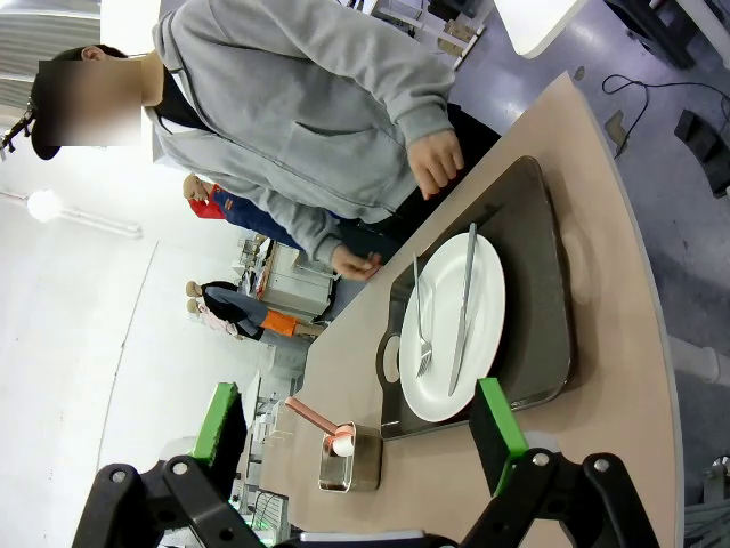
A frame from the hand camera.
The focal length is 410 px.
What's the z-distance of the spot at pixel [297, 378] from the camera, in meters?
5.799 meters.
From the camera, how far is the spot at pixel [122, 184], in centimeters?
462.3 centimeters.
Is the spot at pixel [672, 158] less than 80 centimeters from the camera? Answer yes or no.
No.
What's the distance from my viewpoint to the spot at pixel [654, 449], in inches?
9.5 inches.
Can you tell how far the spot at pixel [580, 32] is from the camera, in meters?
1.603 meters.
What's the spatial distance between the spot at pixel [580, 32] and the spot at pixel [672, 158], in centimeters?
98.9 centimeters.
